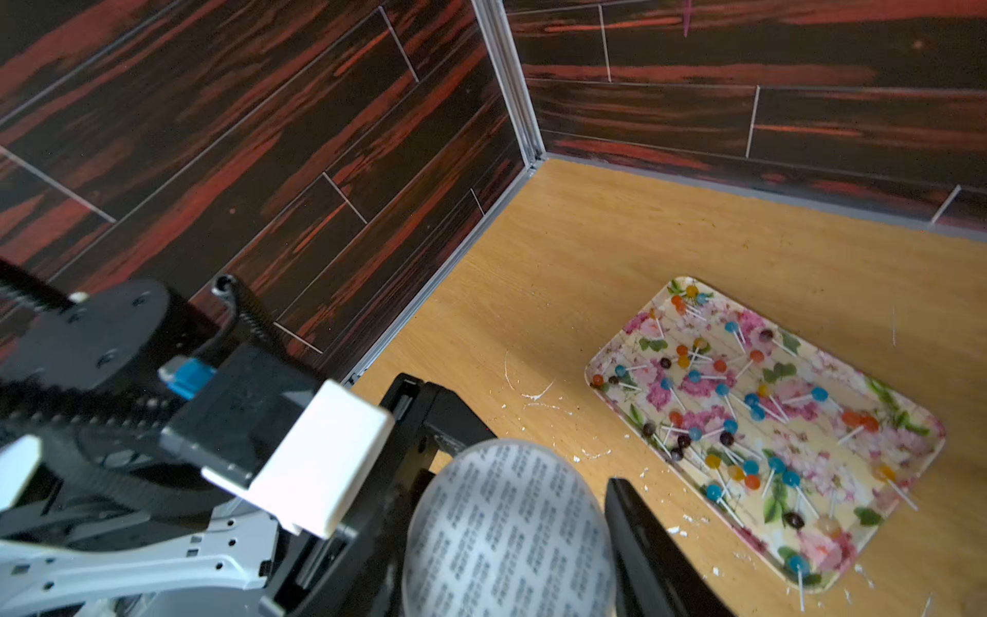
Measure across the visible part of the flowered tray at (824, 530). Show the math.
Actual span ≈ 21.3 cm
Opposite edges: (698, 493), (812, 345)
Span in the image = √((812 − 698)² + (493 − 345)²) = 187 px
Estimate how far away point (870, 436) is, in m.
0.352
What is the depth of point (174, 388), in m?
0.103
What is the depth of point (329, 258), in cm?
62.4
